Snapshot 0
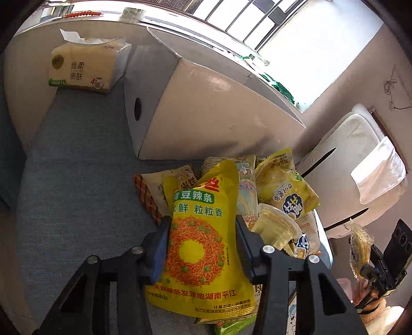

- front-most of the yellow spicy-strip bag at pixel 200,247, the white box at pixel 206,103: yellow spicy-strip bag
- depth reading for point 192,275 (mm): 83
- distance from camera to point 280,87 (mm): 546
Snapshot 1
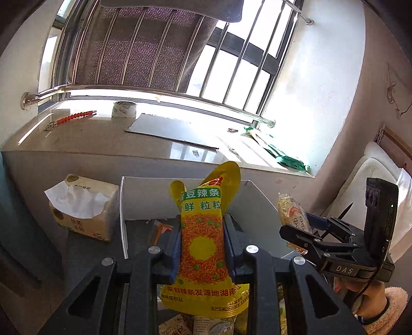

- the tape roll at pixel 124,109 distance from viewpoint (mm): 466
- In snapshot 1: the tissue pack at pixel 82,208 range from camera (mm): 205
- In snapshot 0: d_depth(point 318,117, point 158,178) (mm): 547
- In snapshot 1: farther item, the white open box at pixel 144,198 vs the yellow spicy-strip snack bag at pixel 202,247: white open box
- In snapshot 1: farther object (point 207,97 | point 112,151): point 207,97
